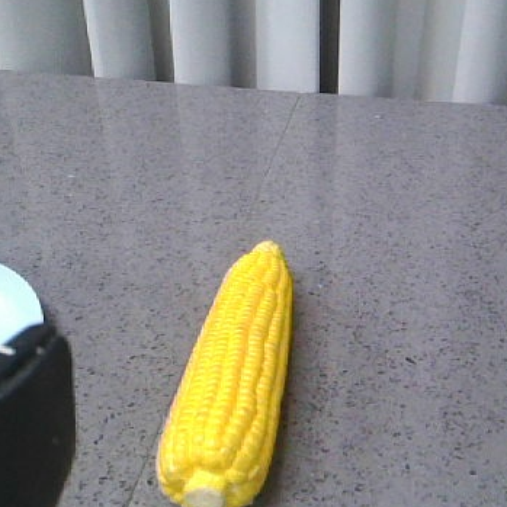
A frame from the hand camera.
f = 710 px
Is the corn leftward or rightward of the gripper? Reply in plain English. Left, judging by the image.
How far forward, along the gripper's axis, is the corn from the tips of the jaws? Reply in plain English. Roughly 15.1 centimeters.
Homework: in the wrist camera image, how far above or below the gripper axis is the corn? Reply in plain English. 13.9 centimeters down.
